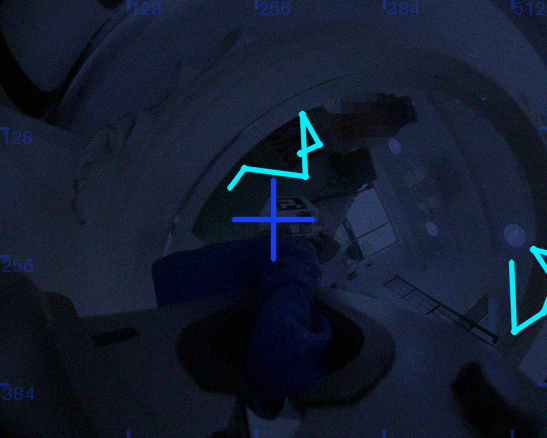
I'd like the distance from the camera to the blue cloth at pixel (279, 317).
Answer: 0.071 metres
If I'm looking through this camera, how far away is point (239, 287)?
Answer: 0.104 metres
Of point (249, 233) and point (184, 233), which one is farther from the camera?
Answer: Point (249, 233)
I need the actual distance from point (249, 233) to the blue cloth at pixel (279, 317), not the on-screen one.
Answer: 0.508 metres
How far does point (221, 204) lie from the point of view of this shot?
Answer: 0.525 metres
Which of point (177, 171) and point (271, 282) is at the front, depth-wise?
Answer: Point (271, 282)
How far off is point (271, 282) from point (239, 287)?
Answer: 0.029 metres
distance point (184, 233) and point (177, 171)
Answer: 0.062 metres
